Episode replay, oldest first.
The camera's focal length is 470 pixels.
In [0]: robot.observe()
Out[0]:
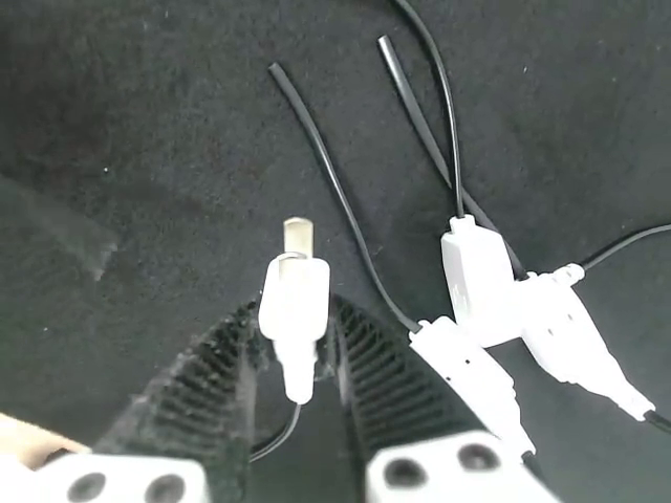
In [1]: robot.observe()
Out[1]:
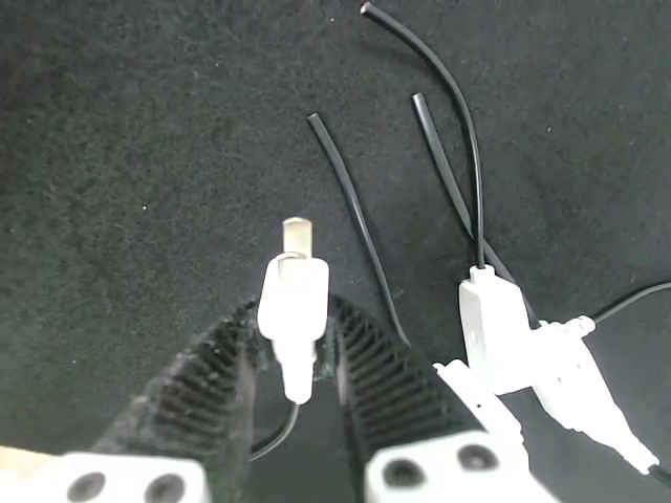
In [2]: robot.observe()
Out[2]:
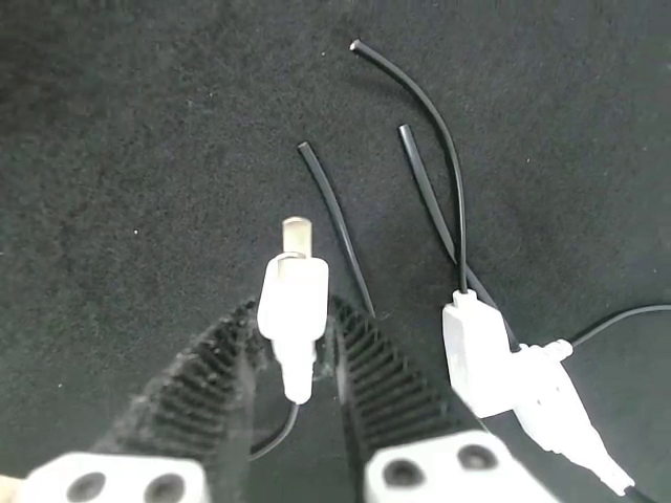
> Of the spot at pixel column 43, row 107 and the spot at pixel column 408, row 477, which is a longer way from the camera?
spot at pixel column 43, row 107
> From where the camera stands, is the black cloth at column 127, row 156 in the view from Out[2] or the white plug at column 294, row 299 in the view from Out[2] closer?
white plug
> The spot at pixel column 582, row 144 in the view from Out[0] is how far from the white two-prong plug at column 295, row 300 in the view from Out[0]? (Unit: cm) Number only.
16.7
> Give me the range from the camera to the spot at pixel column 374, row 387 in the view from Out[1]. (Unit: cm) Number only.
9.6
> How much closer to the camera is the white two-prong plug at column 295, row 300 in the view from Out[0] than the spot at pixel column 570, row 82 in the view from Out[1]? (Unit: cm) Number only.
8.9
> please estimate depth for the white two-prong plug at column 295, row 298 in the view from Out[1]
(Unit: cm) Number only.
12.0
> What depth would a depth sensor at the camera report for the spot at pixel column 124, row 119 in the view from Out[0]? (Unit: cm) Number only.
17.7
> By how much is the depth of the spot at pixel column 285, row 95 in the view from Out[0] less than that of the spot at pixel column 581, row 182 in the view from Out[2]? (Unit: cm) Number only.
4.9
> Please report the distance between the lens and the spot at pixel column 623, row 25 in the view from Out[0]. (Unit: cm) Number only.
20.3
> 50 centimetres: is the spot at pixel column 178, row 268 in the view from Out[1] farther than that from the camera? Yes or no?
no
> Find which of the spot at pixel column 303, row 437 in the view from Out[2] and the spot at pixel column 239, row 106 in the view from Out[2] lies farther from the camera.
spot at pixel column 303, row 437 in the view from Out[2]
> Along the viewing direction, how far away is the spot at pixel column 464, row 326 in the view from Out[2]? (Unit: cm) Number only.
21.4
